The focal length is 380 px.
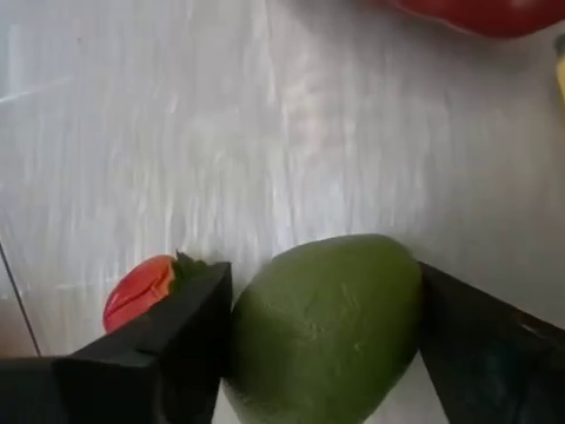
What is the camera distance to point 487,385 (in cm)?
6.8

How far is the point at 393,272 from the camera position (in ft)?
0.29

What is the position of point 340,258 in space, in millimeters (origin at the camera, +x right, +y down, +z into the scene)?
(14, 11, 90)

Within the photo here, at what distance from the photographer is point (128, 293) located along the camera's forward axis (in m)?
0.11

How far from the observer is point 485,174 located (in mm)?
115

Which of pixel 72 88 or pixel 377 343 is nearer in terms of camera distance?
pixel 377 343

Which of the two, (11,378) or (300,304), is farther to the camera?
(300,304)

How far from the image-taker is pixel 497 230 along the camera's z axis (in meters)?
0.11

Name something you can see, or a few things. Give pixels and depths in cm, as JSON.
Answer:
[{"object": "small round green fruit", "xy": [324, 324], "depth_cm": 8.0}]

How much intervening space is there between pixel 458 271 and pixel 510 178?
0.03 meters

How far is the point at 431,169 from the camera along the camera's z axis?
4.73 inches

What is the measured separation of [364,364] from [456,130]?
7.9cm

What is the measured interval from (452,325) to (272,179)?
0.08 m

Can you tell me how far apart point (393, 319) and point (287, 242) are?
0.177 feet

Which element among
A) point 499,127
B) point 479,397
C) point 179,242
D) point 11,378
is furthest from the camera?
point 179,242

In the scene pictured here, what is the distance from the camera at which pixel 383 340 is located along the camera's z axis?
0.271ft

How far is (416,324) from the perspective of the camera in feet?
0.29

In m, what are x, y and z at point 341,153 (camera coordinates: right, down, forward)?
(0.020, -0.020, 0.129)
